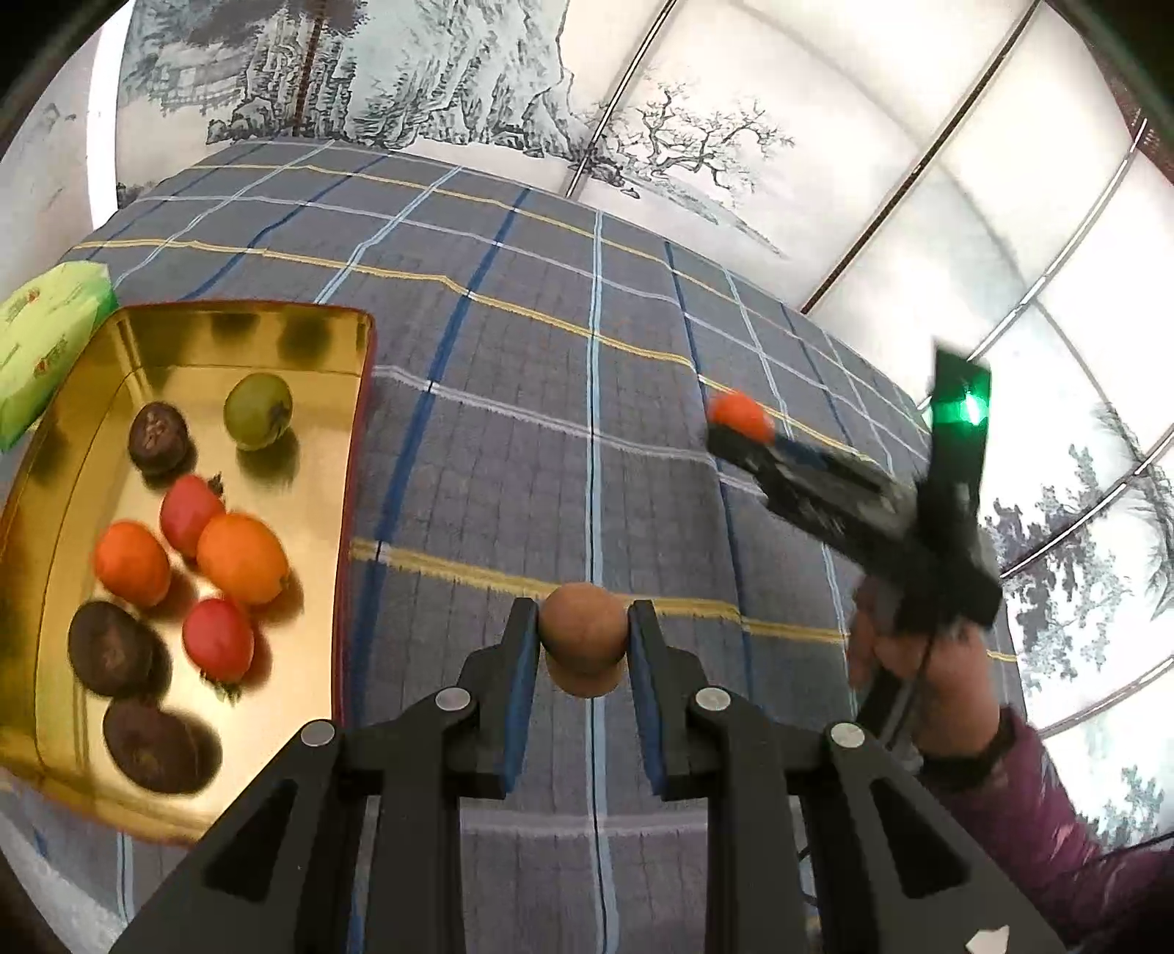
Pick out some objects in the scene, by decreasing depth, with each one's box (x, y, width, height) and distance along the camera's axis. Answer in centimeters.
- green round fruit: [224, 373, 69, 78], 16.5 cm
- red tomato: [182, 597, 73, 87], 11.7 cm

